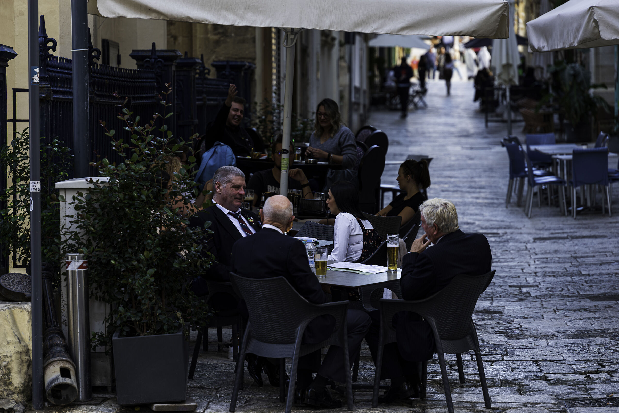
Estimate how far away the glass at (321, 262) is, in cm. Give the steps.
Edge pixels: (320, 247), (320, 276)
Physical size ≈ 17.6 cm
Apparent size = 276 − 247 = 29 px
Focal length ≈ 2570 px
Distance from the camera = focal length × physical size / apparent size = 2570 × 17.6 / 29 = 1559.7 cm
